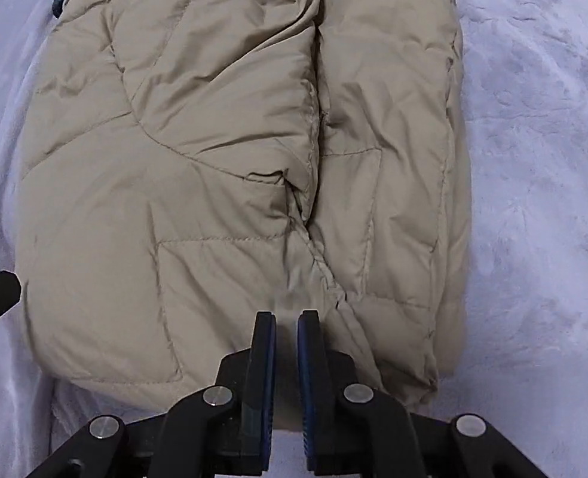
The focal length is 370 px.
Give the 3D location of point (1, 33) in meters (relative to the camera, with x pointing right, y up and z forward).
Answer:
(-0.542, 0.381, 0.440)

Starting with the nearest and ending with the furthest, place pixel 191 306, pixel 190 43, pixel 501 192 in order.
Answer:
pixel 191 306 < pixel 190 43 < pixel 501 192

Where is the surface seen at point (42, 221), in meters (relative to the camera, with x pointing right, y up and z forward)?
(-0.135, 0.009, 0.166)

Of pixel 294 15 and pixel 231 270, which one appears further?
pixel 294 15

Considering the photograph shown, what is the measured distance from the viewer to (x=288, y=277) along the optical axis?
0.134 meters

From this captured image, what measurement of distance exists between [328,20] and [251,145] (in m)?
0.085

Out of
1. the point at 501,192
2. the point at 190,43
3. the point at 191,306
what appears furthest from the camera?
the point at 501,192

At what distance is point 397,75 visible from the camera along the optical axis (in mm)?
138

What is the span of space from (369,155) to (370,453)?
0.108 m

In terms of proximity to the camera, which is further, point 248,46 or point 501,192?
point 501,192

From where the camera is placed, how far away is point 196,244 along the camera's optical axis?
5.37 inches

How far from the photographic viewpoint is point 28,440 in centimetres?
25.7

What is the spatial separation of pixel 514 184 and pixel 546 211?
2.7 centimetres

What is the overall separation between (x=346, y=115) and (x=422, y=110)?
31 millimetres

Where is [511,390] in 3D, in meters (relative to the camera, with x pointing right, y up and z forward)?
(0.124, -0.087, 0.171)

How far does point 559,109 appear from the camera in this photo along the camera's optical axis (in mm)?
196

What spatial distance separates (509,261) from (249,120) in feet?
0.534

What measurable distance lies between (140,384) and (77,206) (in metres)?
0.088

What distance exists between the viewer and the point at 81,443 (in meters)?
0.053

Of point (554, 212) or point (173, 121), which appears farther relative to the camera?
point (554, 212)

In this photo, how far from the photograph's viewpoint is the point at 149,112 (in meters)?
0.157

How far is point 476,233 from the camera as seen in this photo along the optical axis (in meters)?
0.198

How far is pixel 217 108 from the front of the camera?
14.7 cm
